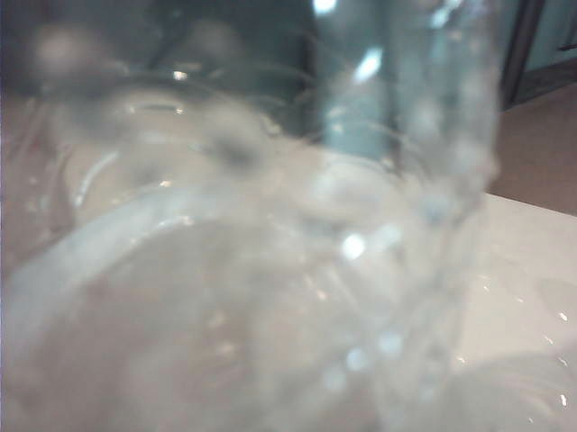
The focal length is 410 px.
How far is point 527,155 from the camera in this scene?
8.189ft

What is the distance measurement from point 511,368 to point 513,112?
345.9 cm

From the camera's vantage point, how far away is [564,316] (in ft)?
0.78

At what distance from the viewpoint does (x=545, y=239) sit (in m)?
0.30

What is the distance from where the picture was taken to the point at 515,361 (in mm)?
209

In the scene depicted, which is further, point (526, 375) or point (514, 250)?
point (514, 250)

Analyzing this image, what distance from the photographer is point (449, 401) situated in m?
0.19

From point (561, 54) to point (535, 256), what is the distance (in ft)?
13.49

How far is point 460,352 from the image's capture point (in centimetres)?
21.2

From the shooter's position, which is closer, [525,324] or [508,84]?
[525,324]

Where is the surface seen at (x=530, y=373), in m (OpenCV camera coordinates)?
(0.117, 0.078, 0.203)

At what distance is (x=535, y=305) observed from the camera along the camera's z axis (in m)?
0.24

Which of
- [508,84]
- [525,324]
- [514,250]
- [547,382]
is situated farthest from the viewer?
[508,84]

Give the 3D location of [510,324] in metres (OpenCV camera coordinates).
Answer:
(0.121, 0.061, 0.230)

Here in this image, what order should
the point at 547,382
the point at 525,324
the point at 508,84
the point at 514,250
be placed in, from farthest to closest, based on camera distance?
1. the point at 508,84
2. the point at 514,250
3. the point at 525,324
4. the point at 547,382

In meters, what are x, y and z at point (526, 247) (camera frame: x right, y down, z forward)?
(0.165, 0.023, 0.293)

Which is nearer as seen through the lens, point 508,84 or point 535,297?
point 535,297

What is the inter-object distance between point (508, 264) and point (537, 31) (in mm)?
3583

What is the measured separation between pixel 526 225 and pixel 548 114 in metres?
3.41

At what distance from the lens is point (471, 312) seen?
23.7 cm

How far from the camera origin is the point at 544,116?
3094 millimetres

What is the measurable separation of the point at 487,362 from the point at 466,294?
50 mm

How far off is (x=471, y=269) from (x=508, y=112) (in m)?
3.37
